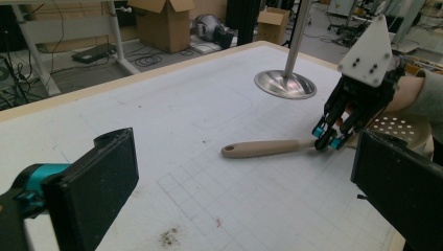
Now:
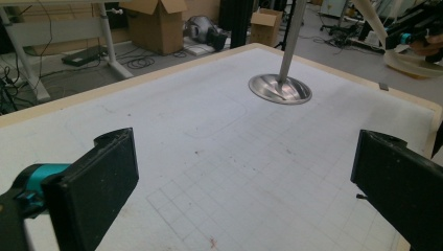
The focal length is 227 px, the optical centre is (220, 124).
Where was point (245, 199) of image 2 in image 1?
[249, 185]
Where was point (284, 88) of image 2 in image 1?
[290, 84]
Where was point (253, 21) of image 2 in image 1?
[260, 20]
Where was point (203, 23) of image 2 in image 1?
[210, 22]
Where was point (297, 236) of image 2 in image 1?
[298, 219]
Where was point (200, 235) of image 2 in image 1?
[207, 216]
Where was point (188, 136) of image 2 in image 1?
[196, 127]
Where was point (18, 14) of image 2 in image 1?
[31, 12]
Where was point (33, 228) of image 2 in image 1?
hidden
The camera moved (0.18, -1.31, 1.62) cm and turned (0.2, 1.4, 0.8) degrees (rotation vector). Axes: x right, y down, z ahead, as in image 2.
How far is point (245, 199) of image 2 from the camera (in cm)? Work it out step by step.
Same point in image 1: (249, 185)
Lens distortion: small
Corrected for the turn = (249, 185) rotated by (-0.2, -1.4, -0.8) degrees = (244, 185)
Parallax in y = 185 - 199 = -14 px
Pixels from centre = 185 - 124 = 61 px
Depth = (focal length * move down - pixels from centre * move ahead) / parallax = (227 * (-1.31) - 61 * 1.62) / (-14) = (-297.37 - 98.82) / (-14) = -396.19 / (-14) = 28.3 cm
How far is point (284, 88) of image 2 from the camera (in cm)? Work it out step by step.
Same point in image 1: (290, 84)
Lens distortion: small
Corrected for the turn = (290, 84) rotated by (-0.2, -1.4, -0.8) degrees = (283, 84)
Parallax in y = 84 - 88 = -4 px, too small to triangulate
Depth by eye ~ 51.7 cm
